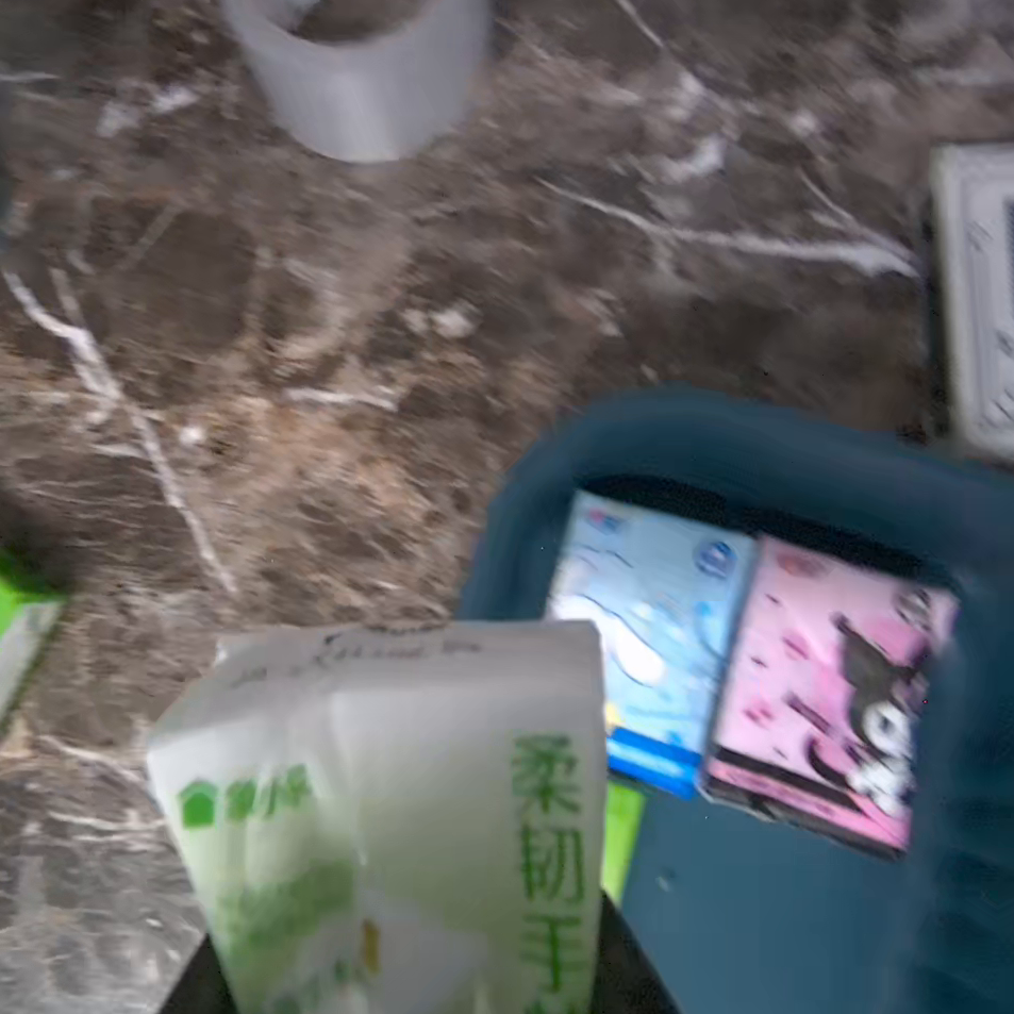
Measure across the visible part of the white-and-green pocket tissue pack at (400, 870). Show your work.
Actual size ≈ 4.3 cm
Endpoints: (187, 870), (599, 870)
Size in the image = 599 - 187 = 412 px
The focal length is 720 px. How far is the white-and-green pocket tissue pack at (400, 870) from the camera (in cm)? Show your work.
Distance = focal length × actual size / size in the image = 720 × 4.3 / 412 = 7.5 cm
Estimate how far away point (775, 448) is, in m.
0.191
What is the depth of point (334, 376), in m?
0.277
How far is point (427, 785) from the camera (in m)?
0.074
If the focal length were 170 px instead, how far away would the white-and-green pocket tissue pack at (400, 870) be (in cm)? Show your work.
Distance = focal length × actual size / size in the image = 170 × 4.3 / 412 = 1.8 cm
